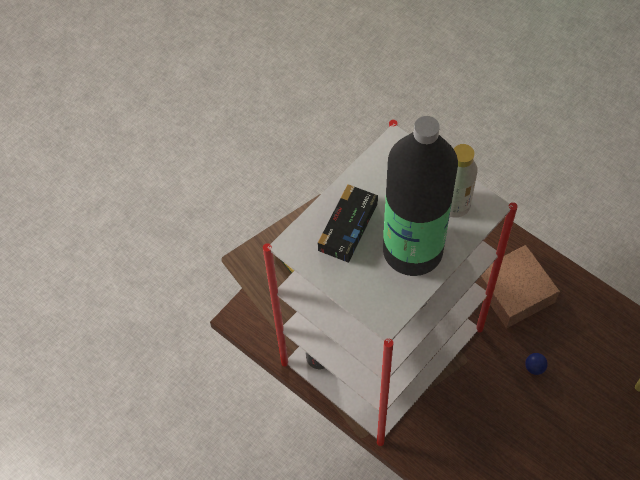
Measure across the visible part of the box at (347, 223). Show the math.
Actual span ≈ 5.1 cm
Endpoints: (332, 215), (363, 231)
Span in pixels = √((363 - 332)² + (231 - 215)²) = 35 px
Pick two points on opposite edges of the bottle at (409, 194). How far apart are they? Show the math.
Actual span ≈ 8.3 cm
Endpoints: (386, 192), (451, 199)
Span in pixels = √((451 - 386)² + (199 - 192)²) = 65 px
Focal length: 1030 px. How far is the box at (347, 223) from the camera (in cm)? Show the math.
Distance = focal length · actual span / span in pixels = 1030 · 5.1 / 35 = 150.1 cm
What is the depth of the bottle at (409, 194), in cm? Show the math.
Distance = focal length · actual span / span in pixels = 1030 · 8.3 / 65 = 131.5 cm
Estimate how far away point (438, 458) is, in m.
1.811
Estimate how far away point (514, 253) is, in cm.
194.2
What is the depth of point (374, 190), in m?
1.544
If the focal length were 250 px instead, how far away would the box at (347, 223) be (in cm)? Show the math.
Distance = focal length · actual span / span in pixels = 250 · 5.1 / 35 = 36.4 cm
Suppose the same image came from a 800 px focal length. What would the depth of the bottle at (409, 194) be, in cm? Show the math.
Distance = focal length · actual span / span in pixels = 800 · 8.3 / 65 = 102.2 cm
